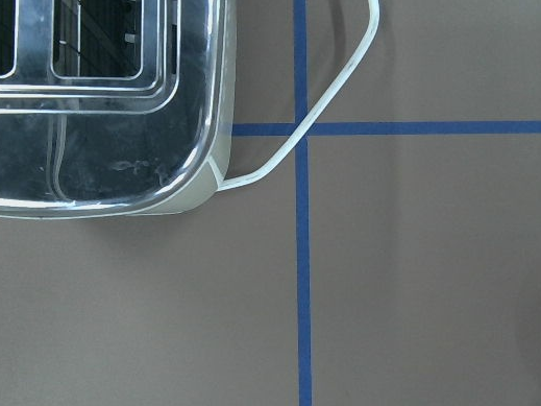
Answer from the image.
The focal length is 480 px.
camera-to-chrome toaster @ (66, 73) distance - 21.1 centimetres
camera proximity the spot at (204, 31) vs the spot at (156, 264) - The spot at (204, 31)
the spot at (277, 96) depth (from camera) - 38.0 centimetres
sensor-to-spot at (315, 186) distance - 38.0 centimetres
